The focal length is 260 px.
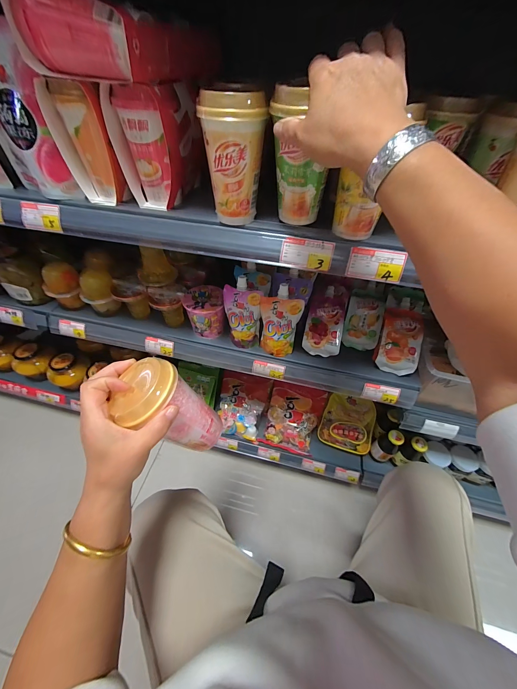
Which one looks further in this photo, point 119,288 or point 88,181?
point 119,288

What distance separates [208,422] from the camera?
0.340 m

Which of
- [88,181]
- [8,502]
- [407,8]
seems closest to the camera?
[88,181]

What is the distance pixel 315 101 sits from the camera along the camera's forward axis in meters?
0.230

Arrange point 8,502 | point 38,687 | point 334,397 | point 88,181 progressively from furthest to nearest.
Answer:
point 8,502
point 334,397
point 88,181
point 38,687

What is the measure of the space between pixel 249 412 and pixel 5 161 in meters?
0.785

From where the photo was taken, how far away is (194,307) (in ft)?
1.824

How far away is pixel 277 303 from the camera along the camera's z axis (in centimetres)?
51.1

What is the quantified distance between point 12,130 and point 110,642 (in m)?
0.659

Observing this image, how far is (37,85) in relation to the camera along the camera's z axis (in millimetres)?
326

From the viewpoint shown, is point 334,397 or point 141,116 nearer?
point 141,116

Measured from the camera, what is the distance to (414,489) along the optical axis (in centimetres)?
49.4

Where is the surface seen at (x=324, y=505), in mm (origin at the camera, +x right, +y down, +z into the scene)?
(222, 545, 887)

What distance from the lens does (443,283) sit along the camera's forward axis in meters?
0.193

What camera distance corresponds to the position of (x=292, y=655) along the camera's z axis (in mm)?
229

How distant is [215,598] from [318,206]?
0.593 metres

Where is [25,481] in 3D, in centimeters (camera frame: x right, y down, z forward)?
(-134.5, 79.1, 151.1)

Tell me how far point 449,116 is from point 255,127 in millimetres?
249

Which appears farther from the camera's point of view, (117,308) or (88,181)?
(117,308)

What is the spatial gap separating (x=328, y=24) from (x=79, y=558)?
891 mm

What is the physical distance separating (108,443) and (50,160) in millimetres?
435

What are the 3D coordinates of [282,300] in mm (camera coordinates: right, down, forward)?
(46, -84, 496)

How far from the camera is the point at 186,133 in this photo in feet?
1.268
